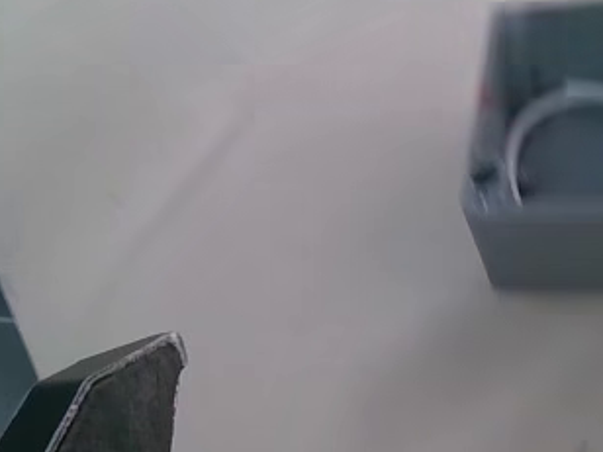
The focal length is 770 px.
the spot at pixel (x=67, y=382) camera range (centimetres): 8
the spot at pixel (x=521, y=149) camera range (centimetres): 22
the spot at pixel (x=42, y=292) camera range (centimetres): 28
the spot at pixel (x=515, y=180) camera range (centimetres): 21
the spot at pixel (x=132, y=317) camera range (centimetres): 26
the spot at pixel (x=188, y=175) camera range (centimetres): 30
